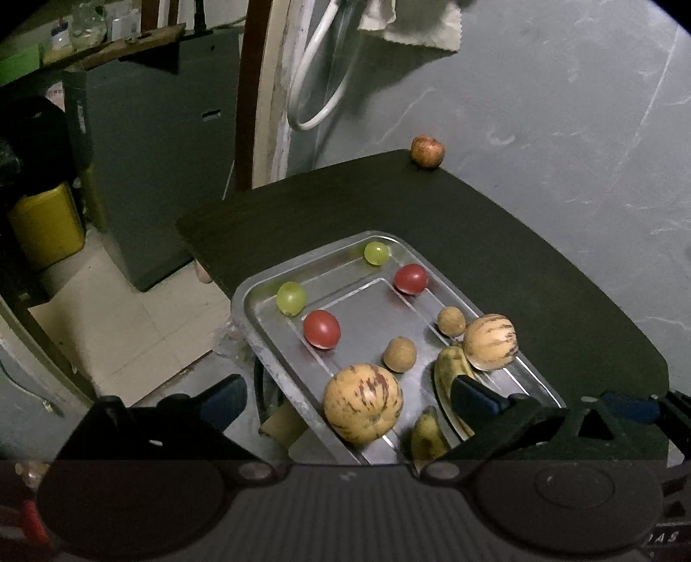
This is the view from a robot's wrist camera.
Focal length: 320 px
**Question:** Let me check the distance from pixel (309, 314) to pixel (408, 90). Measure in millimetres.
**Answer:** About 538 millimetres, straight-line.

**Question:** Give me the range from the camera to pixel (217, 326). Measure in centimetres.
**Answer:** Somewhere near 110.4 centimetres.

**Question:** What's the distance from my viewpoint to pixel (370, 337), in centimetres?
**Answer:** 28.5 centimetres or so.

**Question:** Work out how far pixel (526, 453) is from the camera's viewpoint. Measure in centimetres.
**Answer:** It's 6.1 centimetres away.

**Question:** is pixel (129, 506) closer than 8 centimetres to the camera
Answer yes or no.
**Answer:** Yes

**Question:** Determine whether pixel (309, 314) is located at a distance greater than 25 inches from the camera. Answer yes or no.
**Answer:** No

